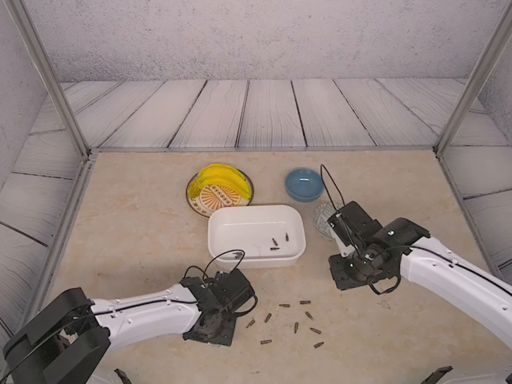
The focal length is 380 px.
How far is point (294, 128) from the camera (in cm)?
120.9
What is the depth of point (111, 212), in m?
1.084
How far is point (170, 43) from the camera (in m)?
0.996
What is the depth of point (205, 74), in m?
1.066
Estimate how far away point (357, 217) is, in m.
0.652
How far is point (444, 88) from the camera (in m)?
1.101
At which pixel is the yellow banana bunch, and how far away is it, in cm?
(215, 174), 109.3 cm
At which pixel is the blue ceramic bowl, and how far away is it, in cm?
(304, 186), 111.3 cm
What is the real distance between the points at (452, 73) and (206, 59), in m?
0.694
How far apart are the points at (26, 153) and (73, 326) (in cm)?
61.8
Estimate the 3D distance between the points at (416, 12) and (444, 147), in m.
0.492
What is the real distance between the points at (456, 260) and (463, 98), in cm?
76.8
